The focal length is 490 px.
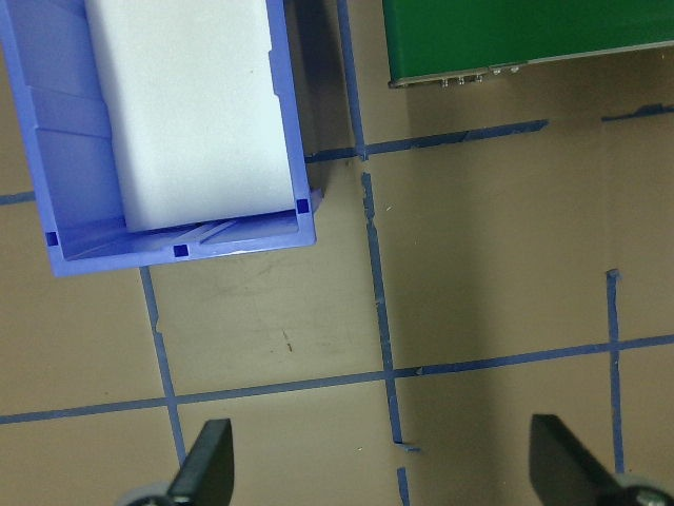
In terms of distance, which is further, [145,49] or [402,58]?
[145,49]

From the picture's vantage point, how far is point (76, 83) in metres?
0.414

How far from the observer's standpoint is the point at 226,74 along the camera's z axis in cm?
44.9

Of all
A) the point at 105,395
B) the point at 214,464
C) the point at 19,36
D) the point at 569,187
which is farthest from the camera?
the point at 105,395

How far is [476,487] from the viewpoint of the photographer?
553mm

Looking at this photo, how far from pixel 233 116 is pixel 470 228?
258 millimetres

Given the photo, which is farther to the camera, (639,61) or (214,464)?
(639,61)

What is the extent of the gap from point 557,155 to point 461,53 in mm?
156

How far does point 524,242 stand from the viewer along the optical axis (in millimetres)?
500

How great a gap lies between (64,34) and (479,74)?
0.349 m

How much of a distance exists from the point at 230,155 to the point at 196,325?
0.619 ft

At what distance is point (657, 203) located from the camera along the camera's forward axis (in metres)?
0.489

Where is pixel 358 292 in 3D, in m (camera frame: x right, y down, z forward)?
(0.018, 0.041, 0.514)

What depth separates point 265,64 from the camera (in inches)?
17.56

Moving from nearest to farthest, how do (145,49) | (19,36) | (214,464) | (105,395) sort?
(214,464) < (19,36) < (145,49) < (105,395)

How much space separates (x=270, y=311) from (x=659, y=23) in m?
0.436

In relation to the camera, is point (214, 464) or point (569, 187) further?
point (569, 187)

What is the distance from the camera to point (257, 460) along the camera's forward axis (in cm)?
55.4

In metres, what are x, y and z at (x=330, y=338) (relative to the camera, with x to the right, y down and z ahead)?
(-0.012, 0.092, 0.524)

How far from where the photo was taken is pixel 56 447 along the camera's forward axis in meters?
0.557

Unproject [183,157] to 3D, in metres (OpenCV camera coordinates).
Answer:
(-0.149, -0.091, 0.461)

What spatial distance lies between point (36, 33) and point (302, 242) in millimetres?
260

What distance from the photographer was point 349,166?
1.605 ft
